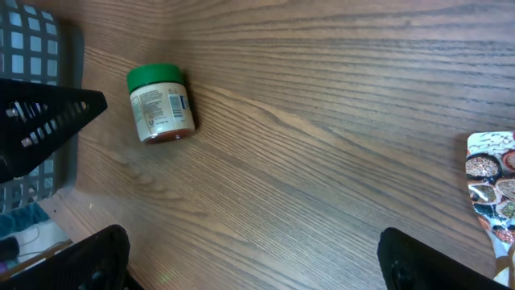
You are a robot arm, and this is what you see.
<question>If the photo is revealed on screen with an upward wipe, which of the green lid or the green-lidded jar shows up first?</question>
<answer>The green-lidded jar</answer>
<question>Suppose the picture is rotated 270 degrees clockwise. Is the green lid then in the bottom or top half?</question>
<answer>Bottom</answer>
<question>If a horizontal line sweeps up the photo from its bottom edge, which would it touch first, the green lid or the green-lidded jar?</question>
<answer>The green-lidded jar</answer>
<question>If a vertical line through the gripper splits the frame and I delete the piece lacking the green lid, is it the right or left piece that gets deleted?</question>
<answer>Right</answer>
